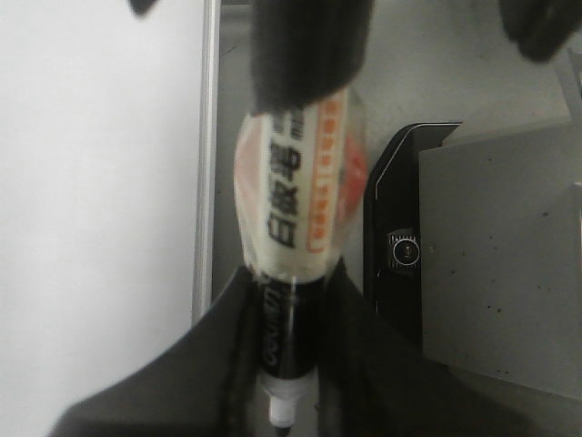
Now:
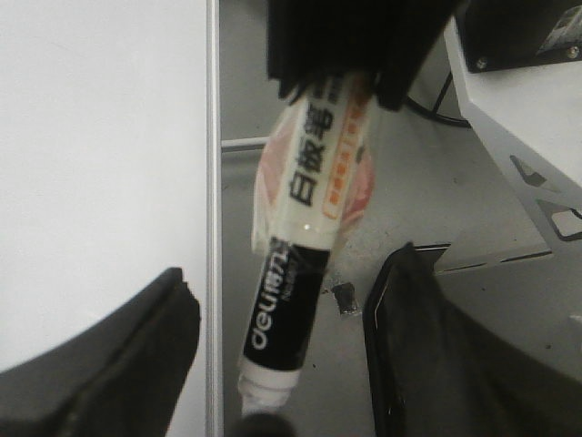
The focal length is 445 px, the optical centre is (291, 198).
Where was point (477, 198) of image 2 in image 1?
[502, 77]
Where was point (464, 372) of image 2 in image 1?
on the gripper
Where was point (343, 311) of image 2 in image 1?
hidden
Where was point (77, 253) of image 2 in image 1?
[55, 49]
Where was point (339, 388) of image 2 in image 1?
hidden
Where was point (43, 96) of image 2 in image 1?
out of view
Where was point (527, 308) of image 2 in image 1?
[532, 176]
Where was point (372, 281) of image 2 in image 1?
[378, 156]
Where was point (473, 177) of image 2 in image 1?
[501, 53]
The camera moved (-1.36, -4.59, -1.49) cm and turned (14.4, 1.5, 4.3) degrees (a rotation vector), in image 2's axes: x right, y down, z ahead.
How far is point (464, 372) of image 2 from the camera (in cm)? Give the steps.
In image 1: it moves with the camera, so can't triangulate
Depth by eye ≈ 7.8 cm
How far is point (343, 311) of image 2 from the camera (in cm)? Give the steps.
In image 1: hidden, so can't triangulate
Depth by eye ≈ 106.5 cm
